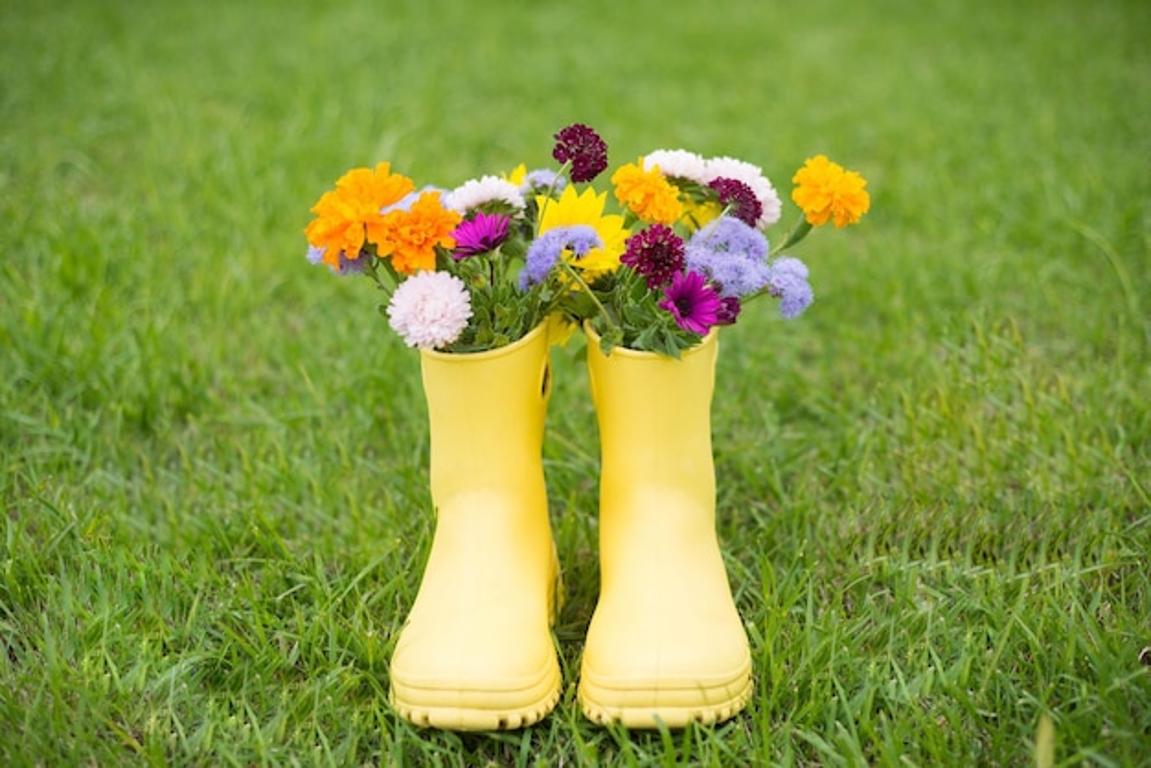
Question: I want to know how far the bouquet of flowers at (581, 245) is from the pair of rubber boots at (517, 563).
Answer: 20.1 centimetres

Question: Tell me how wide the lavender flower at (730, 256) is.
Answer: 5.2 centimetres

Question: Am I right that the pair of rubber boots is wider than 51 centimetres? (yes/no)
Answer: no

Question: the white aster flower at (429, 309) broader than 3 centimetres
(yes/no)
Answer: yes

